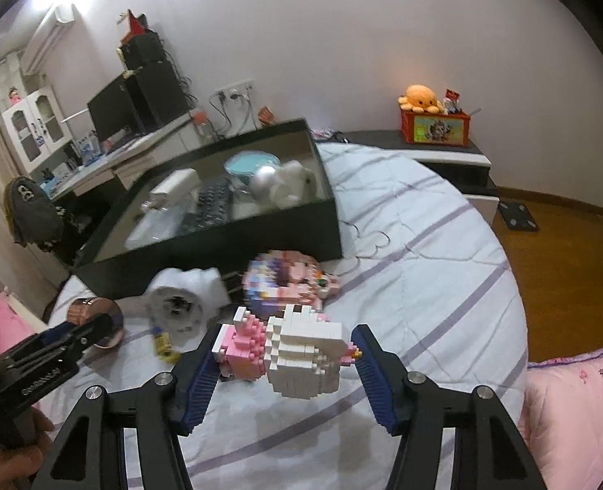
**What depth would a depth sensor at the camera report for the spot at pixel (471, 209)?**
~214 mm

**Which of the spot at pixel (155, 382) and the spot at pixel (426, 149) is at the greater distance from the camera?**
the spot at pixel (426, 149)

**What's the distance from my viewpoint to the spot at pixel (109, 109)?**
~1135 mm

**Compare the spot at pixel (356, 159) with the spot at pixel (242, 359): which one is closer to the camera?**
the spot at pixel (242, 359)

